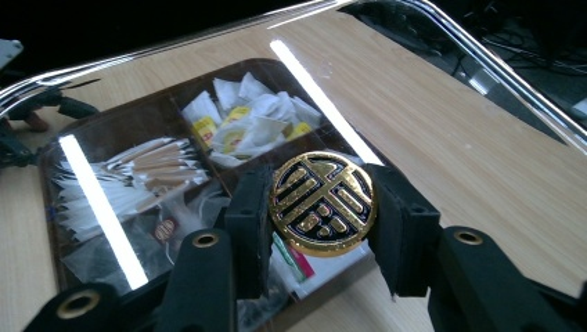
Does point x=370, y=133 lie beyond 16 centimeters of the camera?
yes
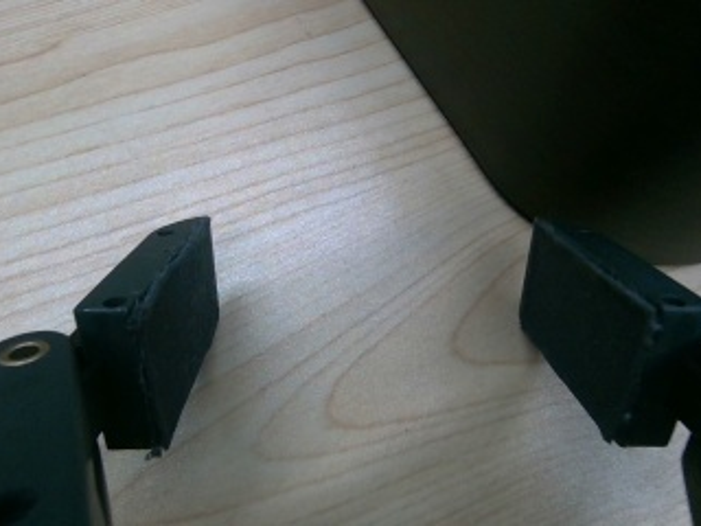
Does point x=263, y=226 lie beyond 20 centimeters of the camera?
no
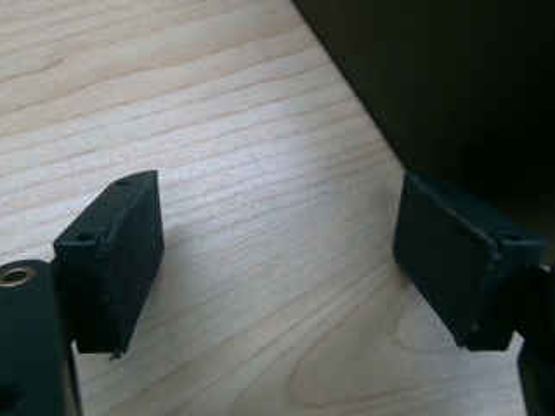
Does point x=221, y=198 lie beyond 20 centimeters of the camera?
no
